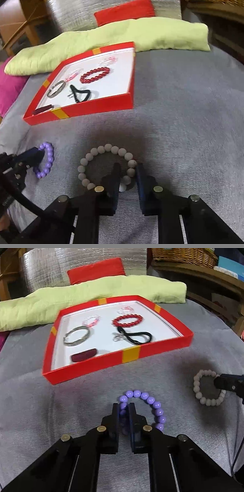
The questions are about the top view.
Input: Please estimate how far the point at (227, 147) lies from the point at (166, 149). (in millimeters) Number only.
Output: 88
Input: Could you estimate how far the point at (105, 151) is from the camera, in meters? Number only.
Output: 0.144
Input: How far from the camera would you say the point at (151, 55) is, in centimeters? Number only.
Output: 29.7
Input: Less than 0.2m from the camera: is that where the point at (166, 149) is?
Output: yes
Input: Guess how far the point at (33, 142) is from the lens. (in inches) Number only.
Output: 7.6
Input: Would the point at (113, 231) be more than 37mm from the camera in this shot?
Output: yes
